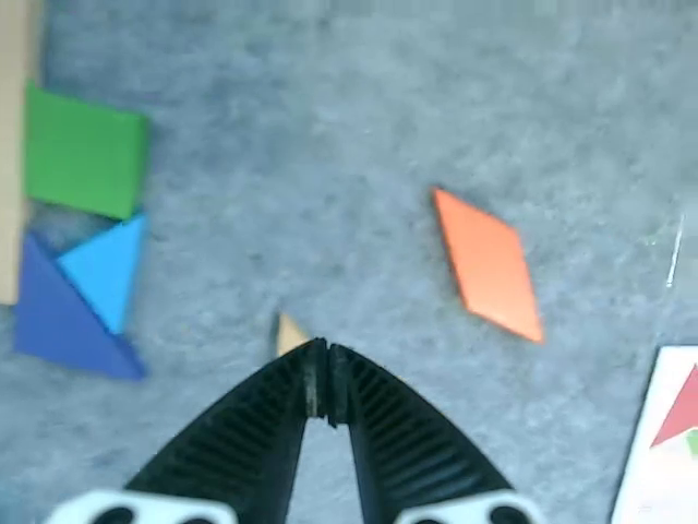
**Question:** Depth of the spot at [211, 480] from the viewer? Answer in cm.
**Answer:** ~8.0 centimetres

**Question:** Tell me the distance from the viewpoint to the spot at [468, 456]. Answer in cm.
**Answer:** ~8.6 centimetres

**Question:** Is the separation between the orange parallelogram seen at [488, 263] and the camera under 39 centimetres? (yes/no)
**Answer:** yes

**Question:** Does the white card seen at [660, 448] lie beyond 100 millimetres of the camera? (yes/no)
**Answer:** yes

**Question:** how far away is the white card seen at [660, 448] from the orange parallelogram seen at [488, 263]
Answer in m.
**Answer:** ~0.124 metres

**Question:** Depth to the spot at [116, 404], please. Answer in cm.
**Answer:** ~19.8 centimetres

